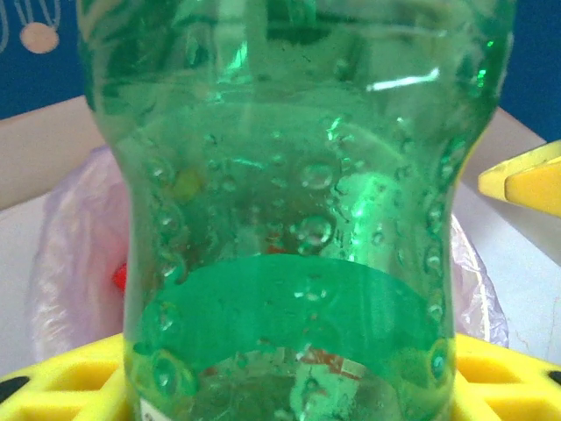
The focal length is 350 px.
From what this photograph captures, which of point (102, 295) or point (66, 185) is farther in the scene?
point (102, 295)

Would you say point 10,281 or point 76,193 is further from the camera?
point 10,281

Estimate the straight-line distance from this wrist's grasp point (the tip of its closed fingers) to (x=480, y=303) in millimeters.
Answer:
171

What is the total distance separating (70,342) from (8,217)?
0.435 metres

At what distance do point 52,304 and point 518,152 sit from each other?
760 millimetres

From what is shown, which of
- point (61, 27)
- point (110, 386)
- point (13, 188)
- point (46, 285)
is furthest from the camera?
point (13, 188)

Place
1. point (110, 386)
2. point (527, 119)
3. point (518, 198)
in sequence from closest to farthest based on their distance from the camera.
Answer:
point (110, 386)
point (518, 198)
point (527, 119)

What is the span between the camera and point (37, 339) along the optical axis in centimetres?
15.0

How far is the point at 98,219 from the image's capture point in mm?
234

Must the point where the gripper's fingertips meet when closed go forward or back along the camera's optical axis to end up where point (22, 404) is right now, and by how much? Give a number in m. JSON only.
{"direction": "back", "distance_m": 0.035}

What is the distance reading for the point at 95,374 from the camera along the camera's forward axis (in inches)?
2.82

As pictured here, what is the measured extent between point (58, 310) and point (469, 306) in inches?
9.12

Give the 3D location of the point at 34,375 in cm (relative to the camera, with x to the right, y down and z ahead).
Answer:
(-4.7, 3.1, 6.4)

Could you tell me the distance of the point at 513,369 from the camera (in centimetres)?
6.6

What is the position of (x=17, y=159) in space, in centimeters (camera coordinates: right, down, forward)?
(-36.4, -7.0, 47.1)

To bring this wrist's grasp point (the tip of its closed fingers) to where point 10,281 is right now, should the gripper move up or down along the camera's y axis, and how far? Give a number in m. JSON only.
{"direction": "down", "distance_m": 0.058}

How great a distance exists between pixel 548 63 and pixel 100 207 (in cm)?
69.7

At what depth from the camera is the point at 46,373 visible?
0.215ft

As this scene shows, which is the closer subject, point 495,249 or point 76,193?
point 76,193

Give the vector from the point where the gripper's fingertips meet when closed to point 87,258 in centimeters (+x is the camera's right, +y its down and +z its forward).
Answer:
(-12.7, -0.4, 12.7)

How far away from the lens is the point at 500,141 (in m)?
0.666

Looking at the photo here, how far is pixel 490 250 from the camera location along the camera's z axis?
0.622 m

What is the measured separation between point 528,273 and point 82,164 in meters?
0.705

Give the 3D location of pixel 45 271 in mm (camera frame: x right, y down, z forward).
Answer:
(-115, 30, 166)

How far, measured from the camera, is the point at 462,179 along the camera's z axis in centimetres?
74.6

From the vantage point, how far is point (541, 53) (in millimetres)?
565

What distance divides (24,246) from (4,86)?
8.22 inches
